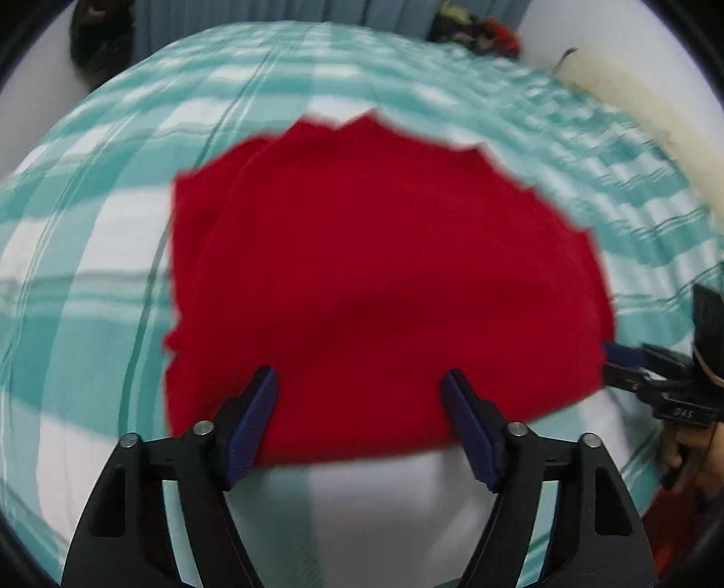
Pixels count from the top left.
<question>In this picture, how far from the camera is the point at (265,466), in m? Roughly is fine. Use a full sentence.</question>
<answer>In this image, the depth of the point at (265,466) is roughly 0.10 m.</answer>
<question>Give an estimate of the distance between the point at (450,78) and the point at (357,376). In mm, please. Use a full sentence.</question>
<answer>The Euclidean distance from the point at (450,78) to the point at (357,376) measures 798 mm.</answer>
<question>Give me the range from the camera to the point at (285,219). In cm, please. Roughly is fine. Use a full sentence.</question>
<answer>The point at (285,219) has a depth from the camera of 14 cm.</answer>
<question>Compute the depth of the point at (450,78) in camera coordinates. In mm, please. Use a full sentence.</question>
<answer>The distance between the lens and the point at (450,78) is 547 mm.</answer>
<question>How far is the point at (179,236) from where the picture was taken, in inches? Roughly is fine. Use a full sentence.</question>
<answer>The camera is separated from the point at (179,236) by 6 in.</answer>
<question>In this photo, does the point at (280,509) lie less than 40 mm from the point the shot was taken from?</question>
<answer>No</answer>
